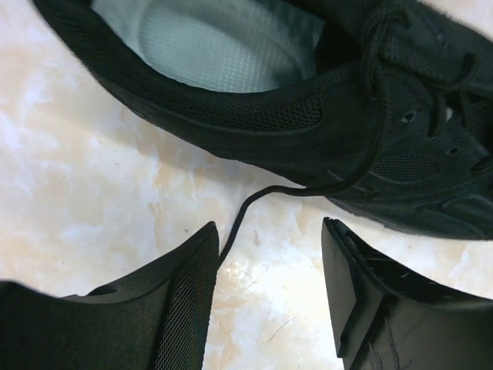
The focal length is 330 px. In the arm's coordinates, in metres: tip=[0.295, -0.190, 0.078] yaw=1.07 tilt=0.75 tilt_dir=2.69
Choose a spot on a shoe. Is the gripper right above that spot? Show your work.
Shoe: at (351, 94)
Where the gripper would land: (278, 204)
Gap right in the picture ≈ 0.026 m
Gap up in the picture ≈ 0.053 m
Picture right, in the arm's axes = (cos(yaw), sin(yaw)) = (cos(1.07), sin(1.07)) = (0.480, 0.877)
Picture up, in the arm's axes = (-sin(yaw), cos(yaw)) = (-0.877, 0.480)
Move = gap right · picture right + gap up · picture up = 0.026 · (0.480, 0.877) + 0.053 · (-0.877, 0.480) = (-0.034, 0.048) m
Target = tip + move = (0.295, -0.190) + (-0.034, 0.048) = (0.261, -0.142) m
Length of the move = √((-0.034)² + 0.048²) = 0.059 m
Lined up (within 0.02 m)? 0.059 ≥ 0.02, so no
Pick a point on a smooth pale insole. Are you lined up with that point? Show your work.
Smooth pale insole: at (226, 45)
Where the gripper would land: (278, 204)
Gap right in the picture ≈ -0.021 m
Gap up in the picture ≈ 0.081 m
Picture right, in the arm's axes = (cos(yaw), sin(yaw)) = (cos(1.07), sin(1.07)) = (0.480, 0.877)
Picture up, in the arm's axes = (-sin(yaw), cos(yaw)) = (-0.877, 0.480)
Move = gap right · picture right + gap up · picture up = -0.021 · (0.480, 0.877) + 0.081 · (-0.877, 0.480) = (-0.081, 0.020) m
Target = tip + move = (0.295, -0.190) + (-0.081, 0.020) = (0.214, -0.170) m
Length of the move = √((-0.081)² + 0.020²) = 0.083 m
Lined up (within 0.02 m)? 0.083 ≥ 0.02, so no
